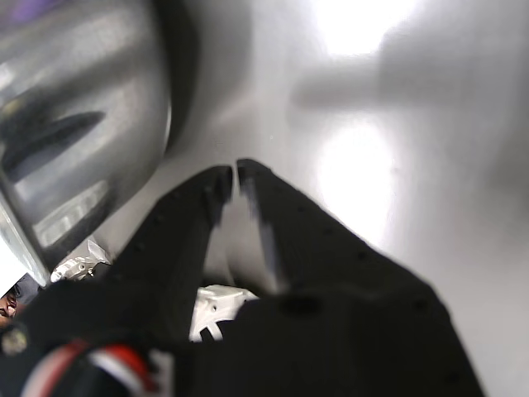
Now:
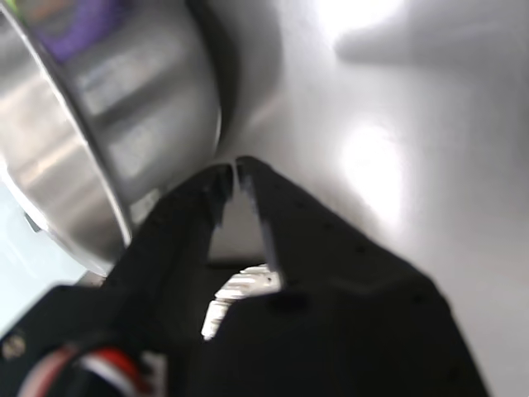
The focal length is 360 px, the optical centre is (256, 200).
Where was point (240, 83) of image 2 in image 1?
[201, 75]
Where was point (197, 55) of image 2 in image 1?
[146, 39]
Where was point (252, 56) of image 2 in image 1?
[216, 44]
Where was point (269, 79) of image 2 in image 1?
[235, 74]
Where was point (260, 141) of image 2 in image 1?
[221, 146]
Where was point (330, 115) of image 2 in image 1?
[304, 126]
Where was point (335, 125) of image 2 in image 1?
[311, 138]
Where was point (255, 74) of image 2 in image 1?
[219, 67]
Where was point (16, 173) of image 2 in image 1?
out of view
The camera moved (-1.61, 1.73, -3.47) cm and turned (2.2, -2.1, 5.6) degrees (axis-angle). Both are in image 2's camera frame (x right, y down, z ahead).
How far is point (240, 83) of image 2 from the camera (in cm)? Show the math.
In image 1: (201, 75)
Lens distortion: too large to triangulate
Depth ≈ 19.5 cm
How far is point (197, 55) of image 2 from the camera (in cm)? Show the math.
In image 1: (146, 39)
Lens distortion: too large to triangulate
Depth ≈ 16.4 cm
